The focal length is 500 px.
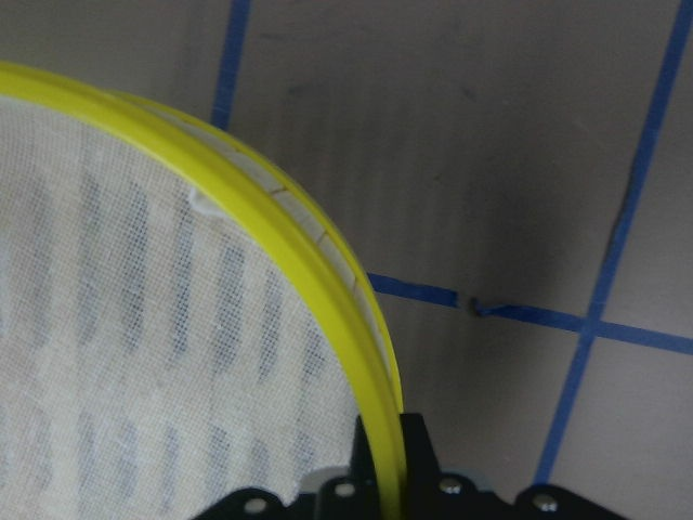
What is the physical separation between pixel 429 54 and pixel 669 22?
135mm

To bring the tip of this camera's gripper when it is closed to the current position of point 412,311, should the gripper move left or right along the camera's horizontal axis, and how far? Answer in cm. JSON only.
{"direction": "right", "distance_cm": 2.4}

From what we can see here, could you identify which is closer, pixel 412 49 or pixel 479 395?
pixel 412 49

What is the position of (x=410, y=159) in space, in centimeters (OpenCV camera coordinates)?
(3.3, -5.5, 28.1)

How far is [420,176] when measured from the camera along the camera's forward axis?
0.929ft

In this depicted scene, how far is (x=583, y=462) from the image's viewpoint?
31.7cm

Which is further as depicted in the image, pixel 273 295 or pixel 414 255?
pixel 414 255

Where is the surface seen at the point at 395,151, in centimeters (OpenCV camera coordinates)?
(2.4, -5.9, 28.0)

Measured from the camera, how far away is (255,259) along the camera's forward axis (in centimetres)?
14.0

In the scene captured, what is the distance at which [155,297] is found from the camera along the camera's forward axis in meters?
0.145

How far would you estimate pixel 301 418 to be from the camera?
15.0cm

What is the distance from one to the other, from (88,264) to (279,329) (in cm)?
5.8

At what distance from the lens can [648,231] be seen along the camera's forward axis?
0.293m

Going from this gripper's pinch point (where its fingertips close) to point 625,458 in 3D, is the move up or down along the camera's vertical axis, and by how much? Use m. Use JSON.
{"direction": "down", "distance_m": 0.069}

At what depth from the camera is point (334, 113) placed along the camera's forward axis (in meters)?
0.276

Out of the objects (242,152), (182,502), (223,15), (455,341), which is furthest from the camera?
(455,341)

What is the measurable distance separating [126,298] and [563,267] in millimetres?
242

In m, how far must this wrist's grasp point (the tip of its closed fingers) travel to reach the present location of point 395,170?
0.164

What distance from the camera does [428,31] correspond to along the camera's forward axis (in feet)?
0.887

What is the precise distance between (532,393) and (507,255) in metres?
0.089

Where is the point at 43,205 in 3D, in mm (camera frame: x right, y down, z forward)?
(-86, -14, 138)

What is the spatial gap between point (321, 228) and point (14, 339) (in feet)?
0.328

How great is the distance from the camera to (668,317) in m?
0.303

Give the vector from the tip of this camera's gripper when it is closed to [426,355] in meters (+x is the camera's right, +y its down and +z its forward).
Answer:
(0.033, 0.000, 0.141)

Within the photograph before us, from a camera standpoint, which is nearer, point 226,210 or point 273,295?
point 226,210

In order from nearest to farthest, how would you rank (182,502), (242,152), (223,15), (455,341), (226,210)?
(226,210) → (242,152) → (182,502) → (223,15) → (455,341)

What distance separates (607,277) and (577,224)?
0.038 metres
